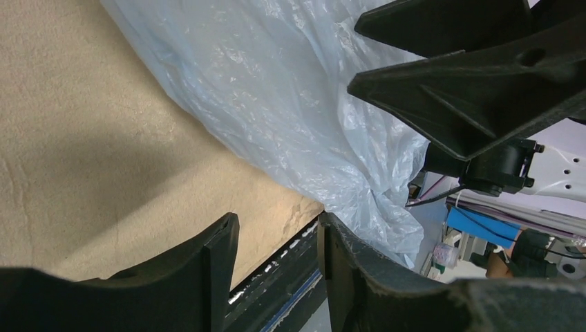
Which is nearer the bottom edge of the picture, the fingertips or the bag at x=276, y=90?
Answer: the fingertips
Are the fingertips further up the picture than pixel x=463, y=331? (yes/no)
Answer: yes
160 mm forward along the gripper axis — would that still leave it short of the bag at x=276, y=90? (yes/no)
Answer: no
